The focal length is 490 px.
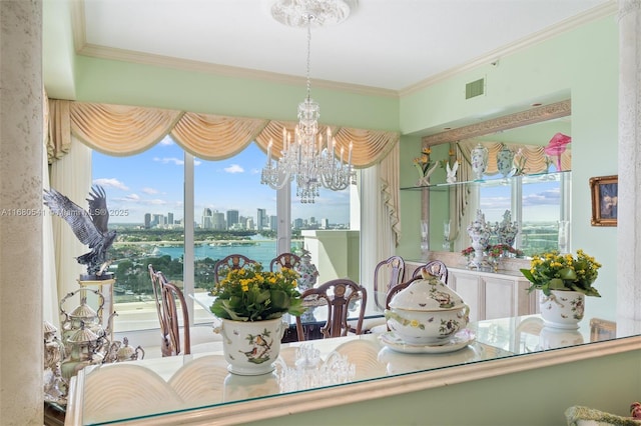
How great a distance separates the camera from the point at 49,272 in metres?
3.53

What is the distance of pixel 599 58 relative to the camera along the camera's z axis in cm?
335

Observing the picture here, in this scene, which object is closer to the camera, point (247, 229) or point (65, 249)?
point (65, 249)

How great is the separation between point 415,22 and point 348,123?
173cm

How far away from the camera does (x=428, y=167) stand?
17.5ft

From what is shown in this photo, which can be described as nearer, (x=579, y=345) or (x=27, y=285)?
(x=27, y=285)

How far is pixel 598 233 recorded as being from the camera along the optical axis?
3.30 metres

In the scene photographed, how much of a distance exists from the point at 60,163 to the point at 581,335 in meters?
3.89

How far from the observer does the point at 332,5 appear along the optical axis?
316 centimetres

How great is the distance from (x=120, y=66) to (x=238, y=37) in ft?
3.75

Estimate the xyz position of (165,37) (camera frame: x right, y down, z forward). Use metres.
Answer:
(-1.21, -1.37, 3.81)

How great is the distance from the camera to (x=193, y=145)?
4.39 metres

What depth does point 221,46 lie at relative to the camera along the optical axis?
398 centimetres

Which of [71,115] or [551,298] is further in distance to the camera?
[71,115]

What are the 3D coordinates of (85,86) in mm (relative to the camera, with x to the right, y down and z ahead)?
(-1945, -1049, 4035)

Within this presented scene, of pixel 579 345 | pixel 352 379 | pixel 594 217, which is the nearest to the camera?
pixel 352 379

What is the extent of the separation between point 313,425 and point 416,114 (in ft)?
14.7

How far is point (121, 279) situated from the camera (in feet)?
14.5

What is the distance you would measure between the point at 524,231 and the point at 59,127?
403 cm

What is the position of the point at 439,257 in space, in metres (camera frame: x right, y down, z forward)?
(1.29, 0.48, 5.29)

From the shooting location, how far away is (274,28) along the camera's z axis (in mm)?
3590

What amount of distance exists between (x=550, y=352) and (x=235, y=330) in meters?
0.92

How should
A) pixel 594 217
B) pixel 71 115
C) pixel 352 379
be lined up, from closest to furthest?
pixel 352 379 < pixel 594 217 < pixel 71 115
